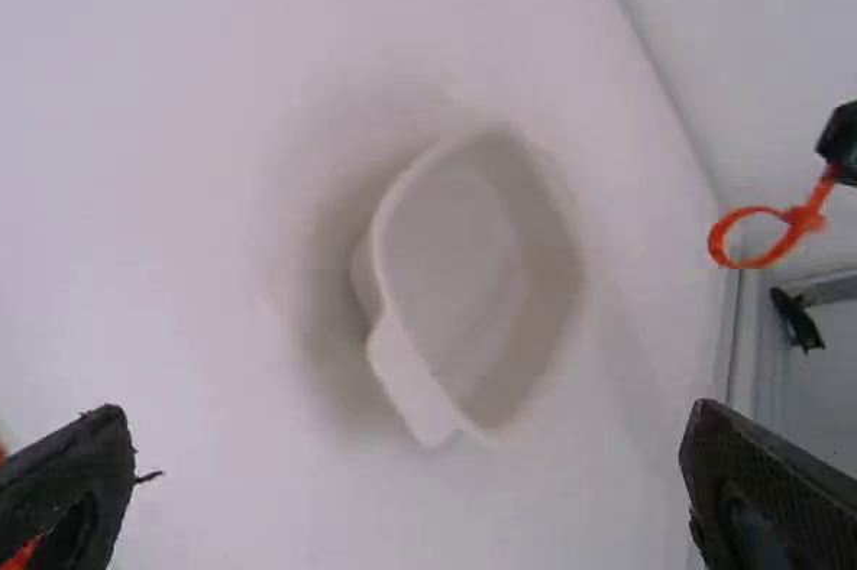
Laterally, the bowl near (474, 295) lies away from the gripper tips by 4.1 cm right.
The gripper's remaining advance to be level with the bowl near (474, 295) is 22.5 cm.
